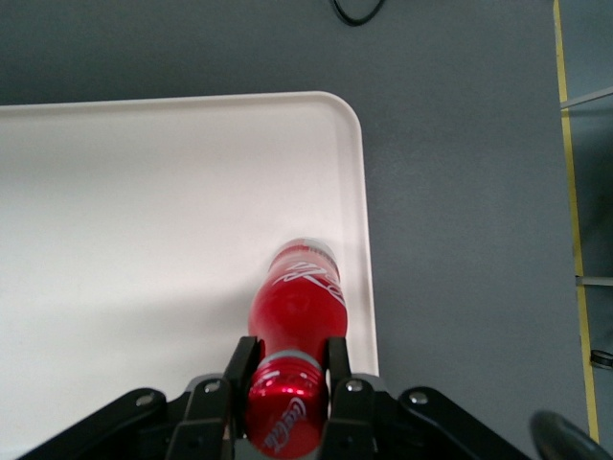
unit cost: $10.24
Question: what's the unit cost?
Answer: $10.24

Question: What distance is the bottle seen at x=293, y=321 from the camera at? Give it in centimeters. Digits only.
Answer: 15.4

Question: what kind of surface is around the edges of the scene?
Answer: a plain dark grey surface

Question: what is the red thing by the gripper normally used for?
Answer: holding a drink

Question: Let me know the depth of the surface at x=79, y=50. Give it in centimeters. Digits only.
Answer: 27.8

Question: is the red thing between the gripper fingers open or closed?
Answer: closed, the cap is on

